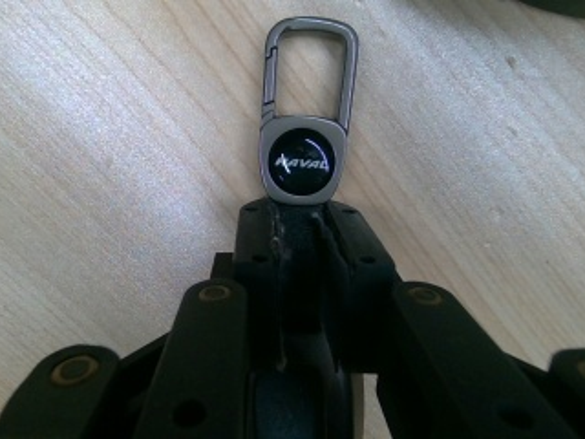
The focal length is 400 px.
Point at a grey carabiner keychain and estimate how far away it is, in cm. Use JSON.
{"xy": [302, 139], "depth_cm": 8.1}
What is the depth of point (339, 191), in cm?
10.1
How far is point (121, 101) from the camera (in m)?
0.100
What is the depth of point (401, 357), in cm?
6.5
